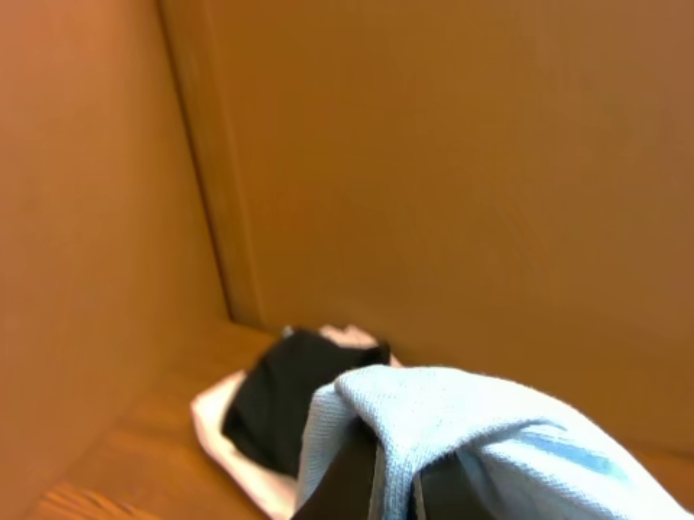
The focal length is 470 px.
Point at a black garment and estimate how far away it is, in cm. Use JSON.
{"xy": [304, 361], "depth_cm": 72.3}
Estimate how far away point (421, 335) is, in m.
0.80
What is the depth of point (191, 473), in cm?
68.5
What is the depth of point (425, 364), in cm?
84.3
